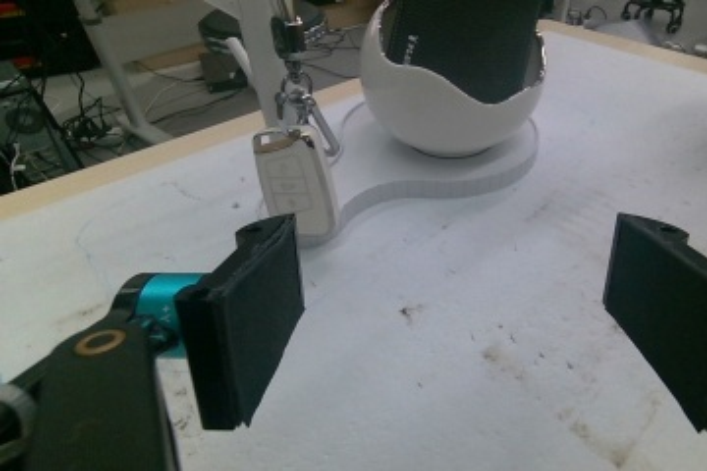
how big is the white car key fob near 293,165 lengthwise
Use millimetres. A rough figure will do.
Around 61mm long.
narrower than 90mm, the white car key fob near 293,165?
yes
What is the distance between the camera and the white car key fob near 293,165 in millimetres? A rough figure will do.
241mm or so.
